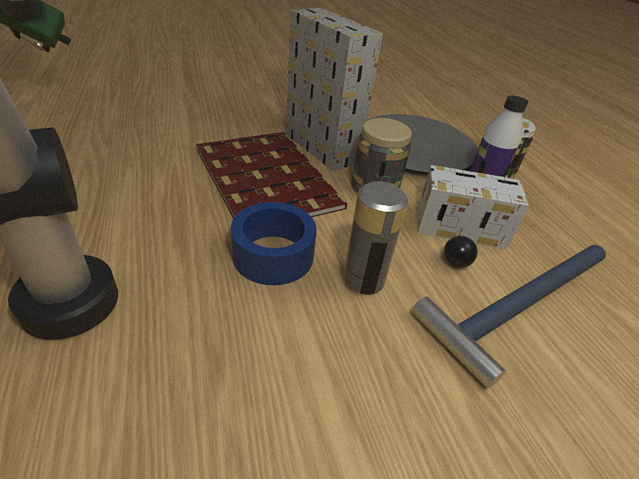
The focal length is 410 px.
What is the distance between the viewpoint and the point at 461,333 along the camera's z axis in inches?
17.17

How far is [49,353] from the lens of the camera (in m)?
0.405

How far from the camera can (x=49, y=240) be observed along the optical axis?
1.200 ft

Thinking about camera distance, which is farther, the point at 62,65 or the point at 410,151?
the point at 62,65

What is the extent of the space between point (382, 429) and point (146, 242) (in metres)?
0.366

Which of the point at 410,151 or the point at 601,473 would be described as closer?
the point at 601,473

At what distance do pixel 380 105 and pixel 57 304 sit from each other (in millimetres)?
767

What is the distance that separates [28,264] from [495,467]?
0.453 meters

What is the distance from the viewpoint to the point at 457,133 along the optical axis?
2.734 feet

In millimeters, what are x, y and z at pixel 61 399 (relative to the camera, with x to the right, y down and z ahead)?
(-232, 145, 372)

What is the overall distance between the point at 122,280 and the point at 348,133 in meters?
0.406

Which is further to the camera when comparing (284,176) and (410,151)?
(410,151)

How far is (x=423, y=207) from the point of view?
23.09 inches

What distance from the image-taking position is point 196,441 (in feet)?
1.165

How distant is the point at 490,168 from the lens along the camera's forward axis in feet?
2.117

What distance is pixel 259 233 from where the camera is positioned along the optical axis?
55.4cm

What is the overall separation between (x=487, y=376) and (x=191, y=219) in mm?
419

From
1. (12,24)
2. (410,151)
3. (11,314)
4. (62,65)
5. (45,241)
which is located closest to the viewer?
(45,241)

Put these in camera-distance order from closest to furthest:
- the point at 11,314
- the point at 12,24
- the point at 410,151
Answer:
the point at 11,314, the point at 12,24, the point at 410,151

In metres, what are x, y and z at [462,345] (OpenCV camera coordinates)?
(0.149, 0.110, 0.427)

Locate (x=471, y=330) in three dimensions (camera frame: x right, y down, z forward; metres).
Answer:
(0.164, 0.097, 0.443)

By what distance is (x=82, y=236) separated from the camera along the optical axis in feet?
1.748

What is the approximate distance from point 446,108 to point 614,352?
2.189 feet
